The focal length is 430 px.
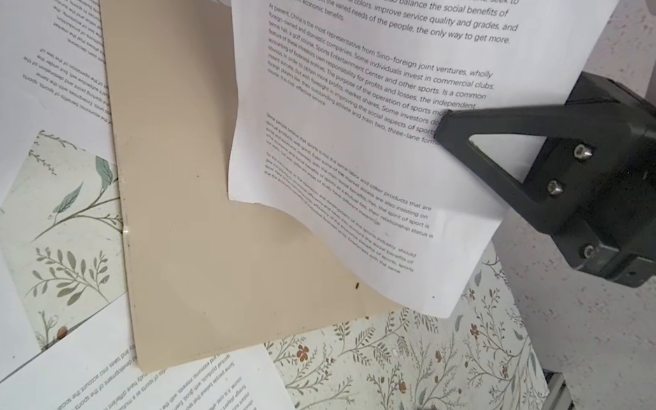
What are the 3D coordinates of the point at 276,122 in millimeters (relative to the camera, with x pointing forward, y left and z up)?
(317, 41, 58)

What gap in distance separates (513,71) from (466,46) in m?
0.03

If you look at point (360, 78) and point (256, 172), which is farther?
point (256, 172)

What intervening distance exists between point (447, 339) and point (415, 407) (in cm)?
10.5

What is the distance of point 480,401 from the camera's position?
591 millimetres

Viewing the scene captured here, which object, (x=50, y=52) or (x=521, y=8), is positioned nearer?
(x=521, y=8)

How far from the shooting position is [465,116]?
25.0cm

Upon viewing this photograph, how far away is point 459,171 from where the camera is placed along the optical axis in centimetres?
27.5

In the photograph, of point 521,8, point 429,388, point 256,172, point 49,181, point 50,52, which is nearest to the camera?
point 521,8

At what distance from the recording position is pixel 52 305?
234 millimetres

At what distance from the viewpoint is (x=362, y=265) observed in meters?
0.33

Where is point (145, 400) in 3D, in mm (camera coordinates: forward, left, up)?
(267, 122, -122)

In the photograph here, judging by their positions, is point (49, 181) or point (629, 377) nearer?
point (49, 181)

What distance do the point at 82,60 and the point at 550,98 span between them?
0.30 m

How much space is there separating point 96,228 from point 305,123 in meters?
0.16

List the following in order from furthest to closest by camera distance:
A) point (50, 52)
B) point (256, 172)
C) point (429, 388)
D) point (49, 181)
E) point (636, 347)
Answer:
point (636, 347) → point (429, 388) → point (256, 172) → point (50, 52) → point (49, 181)

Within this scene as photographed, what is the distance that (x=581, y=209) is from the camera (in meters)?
0.26

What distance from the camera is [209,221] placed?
0.34 m

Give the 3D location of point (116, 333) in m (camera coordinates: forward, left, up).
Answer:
(0.262, 0.141, -0.081)

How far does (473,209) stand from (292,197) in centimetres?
12.9

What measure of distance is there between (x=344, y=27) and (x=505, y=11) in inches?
3.06

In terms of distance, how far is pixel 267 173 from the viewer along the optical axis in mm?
352

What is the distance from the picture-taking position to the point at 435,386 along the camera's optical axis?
0.53 m
